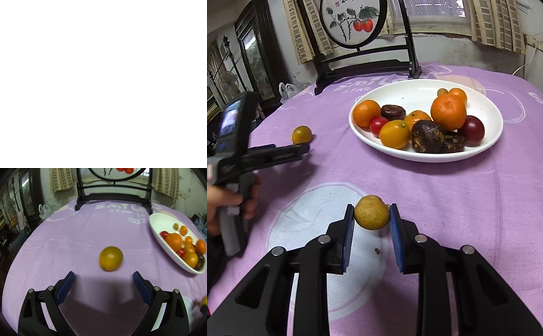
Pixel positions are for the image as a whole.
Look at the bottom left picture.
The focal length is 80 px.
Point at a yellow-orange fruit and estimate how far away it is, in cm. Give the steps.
Position in the image: (111, 258)
Edges: (111, 246), (111, 271)
Size in pixels = 271 - 246 = 25 px
Real size ≈ 3.9 cm
Depth = focal length · real size / size in pixels = 80 · 3.9 / 25 = 12.5 cm
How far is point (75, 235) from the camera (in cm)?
19.0
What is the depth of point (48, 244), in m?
0.171
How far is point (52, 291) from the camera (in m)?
0.062
